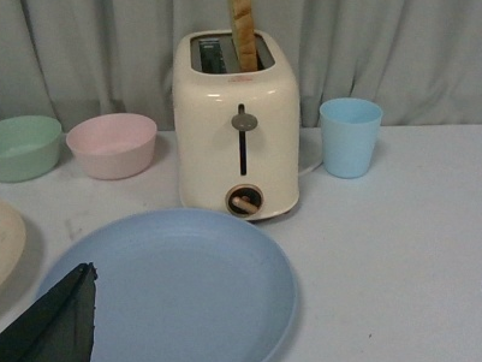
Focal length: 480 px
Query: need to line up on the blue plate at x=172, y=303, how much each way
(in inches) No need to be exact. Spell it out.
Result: Left by two inches, then down by ten inches
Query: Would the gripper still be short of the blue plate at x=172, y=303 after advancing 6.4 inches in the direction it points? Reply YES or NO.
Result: YES
